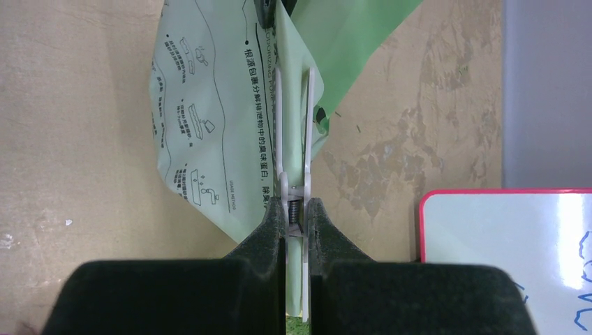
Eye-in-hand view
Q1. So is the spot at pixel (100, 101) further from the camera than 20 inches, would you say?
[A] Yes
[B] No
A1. B

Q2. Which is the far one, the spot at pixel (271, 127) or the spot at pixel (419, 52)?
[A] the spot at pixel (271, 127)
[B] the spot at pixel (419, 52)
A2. B

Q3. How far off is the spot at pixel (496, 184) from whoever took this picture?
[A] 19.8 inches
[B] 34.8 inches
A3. A

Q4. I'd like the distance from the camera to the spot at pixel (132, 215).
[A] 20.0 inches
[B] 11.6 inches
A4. B

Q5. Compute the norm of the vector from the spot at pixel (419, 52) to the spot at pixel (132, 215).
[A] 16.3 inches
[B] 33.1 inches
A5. A

